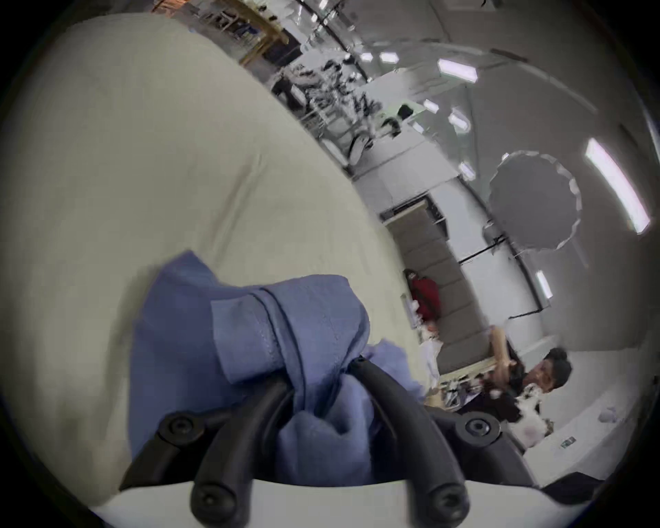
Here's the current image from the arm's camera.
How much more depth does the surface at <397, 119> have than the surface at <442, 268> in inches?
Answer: around 34 inches
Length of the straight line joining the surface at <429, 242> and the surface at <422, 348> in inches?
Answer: around 29 inches
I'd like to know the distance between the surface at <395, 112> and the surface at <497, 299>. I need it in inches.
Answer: around 251 inches
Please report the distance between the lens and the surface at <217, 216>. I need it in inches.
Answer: around 7 inches
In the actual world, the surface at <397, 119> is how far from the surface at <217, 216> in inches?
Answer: around 106 inches
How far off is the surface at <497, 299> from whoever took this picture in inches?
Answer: around 193 inches
